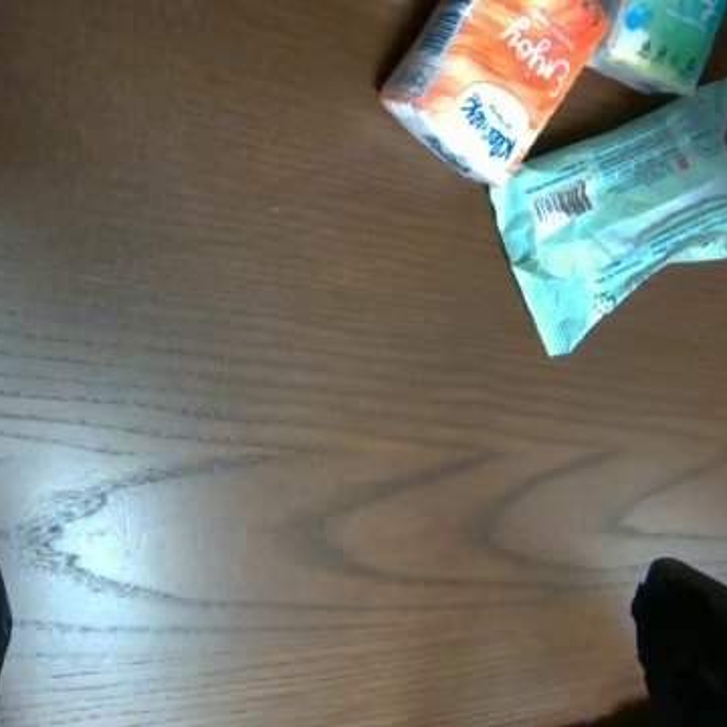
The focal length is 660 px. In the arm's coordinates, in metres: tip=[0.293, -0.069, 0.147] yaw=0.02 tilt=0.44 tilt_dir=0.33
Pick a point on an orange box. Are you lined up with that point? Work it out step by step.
Orange box: at (493, 63)
Spot straight below the gripper: (132, 327)
Offset right in the picture: about 0.119 m
Offset up in the picture: about 0.089 m
Picture right, in the arm's axes = (cos(yaw), sin(yaw)) = (cos(0.02), sin(0.02)) = (1.000, 0.020)
Picture up, in the arm's axes = (-sin(yaw), cos(yaw)) = (-0.020, 1.000)
Move = offset right * picture right + offset up * picture up = 0.119 * (1.000, 0.020) + 0.089 * (-0.020, 1.000) = (0.117, 0.091) m
Target = tip + move = (0.293, -0.069) + (0.117, 0.091) = (0.410, 0.022) m
Length of the move = sqrt(0.117^2 + 0.091^2) = 0.148 m
Lined up (within 0.02 m)? 0.148 >= 0.02, so no
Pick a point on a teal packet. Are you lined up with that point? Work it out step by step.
Teal packet: at (622, 204)
Spot straight below the gripper: (132, 327)
Offset right in the picture: about 0.188 m
Offset up in the picture: about 0.041 m
Picture right, in the arm's axes = (cos(yaw), sin(yaw)) = (cos(0.02), sin(0.02)) = (1.000, 0.020)
Picture up, in the arm's axes = (-sin(yaw), cos(yaw)) = (-0.020, 1.000)
Move = offset right * picture right + offset up * picture up = 0.188 * (1.000, 0.020) + 0.041 * (-0.020, 1.000) = (0.187, 0.045) m
Target = tip + move = (0.293, -0.069) + (0.187, 0.045) = (0.480, -0.024) m
Length of the move = sqrt(0.187^2 + 0.045^2) = 0.192 m
Lined up (within 0.02 m)? 0.192 >= 0.02, so no
